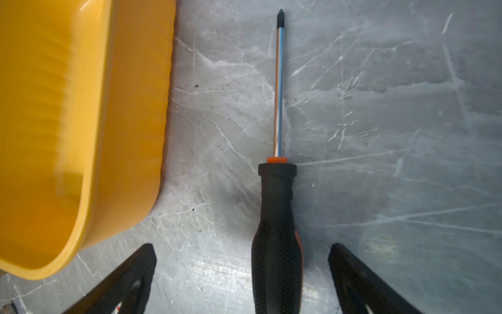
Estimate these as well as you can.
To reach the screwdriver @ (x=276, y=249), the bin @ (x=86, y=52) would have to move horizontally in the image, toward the right.
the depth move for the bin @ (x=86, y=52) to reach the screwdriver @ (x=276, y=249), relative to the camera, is closer
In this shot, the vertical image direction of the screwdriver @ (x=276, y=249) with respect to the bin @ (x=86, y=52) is down.
